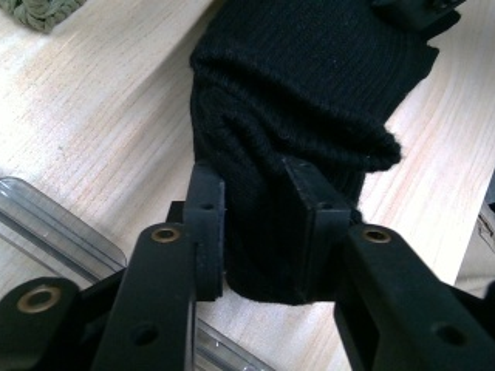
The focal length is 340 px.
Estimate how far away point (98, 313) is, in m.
0.07
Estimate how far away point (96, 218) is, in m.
0.10
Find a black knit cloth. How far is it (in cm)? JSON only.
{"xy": [307, 70], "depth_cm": 11.2}
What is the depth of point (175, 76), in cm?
12.3
